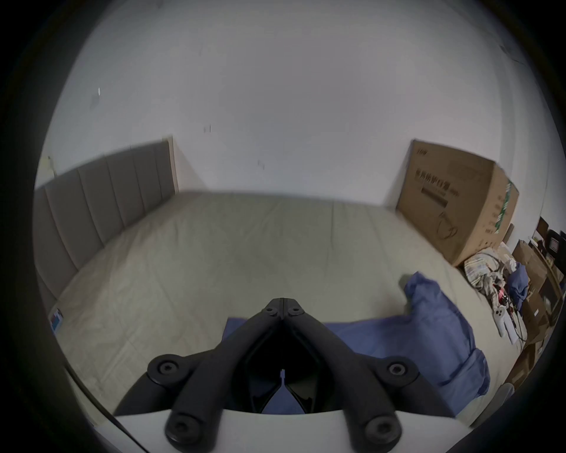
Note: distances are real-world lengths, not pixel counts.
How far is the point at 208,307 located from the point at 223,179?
2.706ft

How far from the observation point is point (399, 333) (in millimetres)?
269

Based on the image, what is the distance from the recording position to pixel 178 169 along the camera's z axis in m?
0.92

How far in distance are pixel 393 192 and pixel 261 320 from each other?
118.4 cm

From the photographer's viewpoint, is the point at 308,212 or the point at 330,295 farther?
the point at 308,212

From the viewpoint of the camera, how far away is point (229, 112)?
0.76 m

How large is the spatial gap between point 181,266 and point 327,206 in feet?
2.38

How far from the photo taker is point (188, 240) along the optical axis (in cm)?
51.6

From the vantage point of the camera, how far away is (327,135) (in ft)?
2.67

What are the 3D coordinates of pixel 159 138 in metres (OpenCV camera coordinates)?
(-0.828, -0.590, 0.807)

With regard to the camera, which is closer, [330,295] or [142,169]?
[330,295]

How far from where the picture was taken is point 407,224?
77.7 cm

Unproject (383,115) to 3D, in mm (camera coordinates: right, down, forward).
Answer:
(576, -646, 713)

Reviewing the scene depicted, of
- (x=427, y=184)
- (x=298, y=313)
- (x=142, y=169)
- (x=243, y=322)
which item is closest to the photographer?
(x=298, y=313)

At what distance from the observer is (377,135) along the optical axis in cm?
78.2

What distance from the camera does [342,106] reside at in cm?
71.8

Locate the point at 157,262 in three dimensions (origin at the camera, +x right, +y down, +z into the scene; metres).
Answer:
(-0.380, 0.108, 0.405)

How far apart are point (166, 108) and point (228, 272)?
1.10 metres

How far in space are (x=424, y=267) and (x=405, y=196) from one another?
23.82 inches

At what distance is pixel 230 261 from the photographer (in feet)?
1.48

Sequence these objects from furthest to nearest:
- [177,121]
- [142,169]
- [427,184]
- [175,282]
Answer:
[177,121] → [427,184] → [142,169] → [175,282]

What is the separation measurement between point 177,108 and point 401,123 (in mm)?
1380

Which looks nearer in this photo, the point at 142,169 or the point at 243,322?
the point at 243,322
